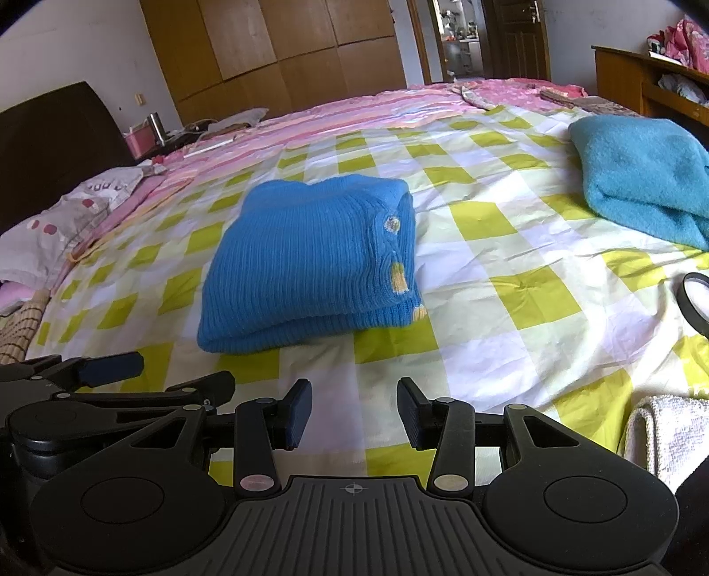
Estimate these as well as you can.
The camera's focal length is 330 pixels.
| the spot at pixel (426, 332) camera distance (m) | 0.219 |
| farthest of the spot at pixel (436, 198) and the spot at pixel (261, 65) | spot at pixel (261, 65) |
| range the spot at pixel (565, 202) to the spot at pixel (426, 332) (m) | 0.234 |
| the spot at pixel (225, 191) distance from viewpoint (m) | 0.541 |
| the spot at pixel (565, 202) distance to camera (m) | 0.294 |
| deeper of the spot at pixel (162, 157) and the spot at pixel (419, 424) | spot at pixel (162, 157) |
